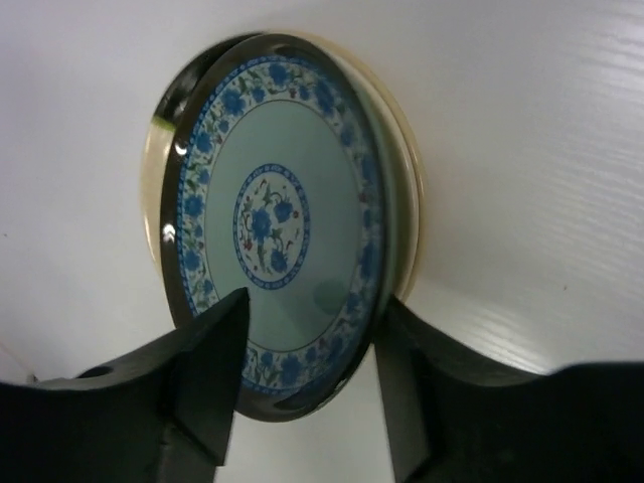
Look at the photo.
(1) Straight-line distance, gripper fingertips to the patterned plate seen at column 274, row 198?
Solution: Roughly 42 mm
